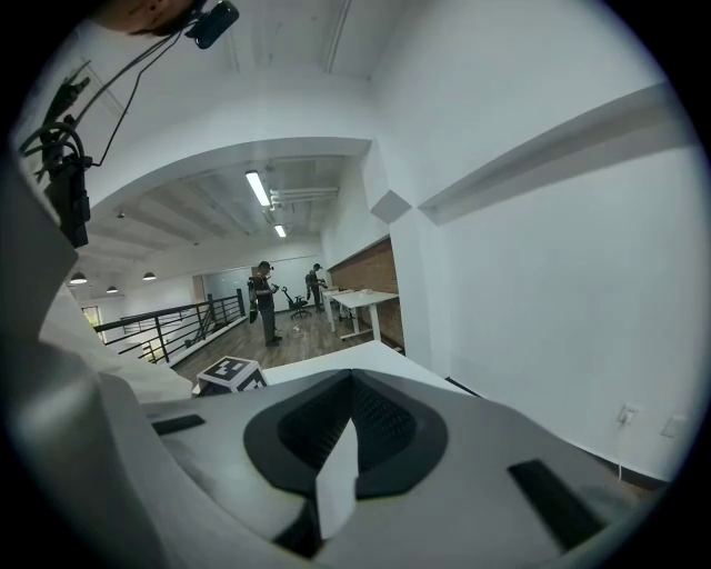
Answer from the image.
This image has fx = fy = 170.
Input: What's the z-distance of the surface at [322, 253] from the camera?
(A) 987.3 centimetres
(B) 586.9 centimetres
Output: B
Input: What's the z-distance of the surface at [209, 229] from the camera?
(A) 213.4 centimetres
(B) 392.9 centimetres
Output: B
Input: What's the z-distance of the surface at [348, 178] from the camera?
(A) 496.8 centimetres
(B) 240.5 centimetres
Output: B
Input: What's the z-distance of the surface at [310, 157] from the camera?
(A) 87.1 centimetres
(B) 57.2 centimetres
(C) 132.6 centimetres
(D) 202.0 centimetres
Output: D
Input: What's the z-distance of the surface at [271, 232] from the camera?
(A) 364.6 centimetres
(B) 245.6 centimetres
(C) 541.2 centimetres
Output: C
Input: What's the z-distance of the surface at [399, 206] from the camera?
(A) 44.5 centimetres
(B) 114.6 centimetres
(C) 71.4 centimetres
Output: B
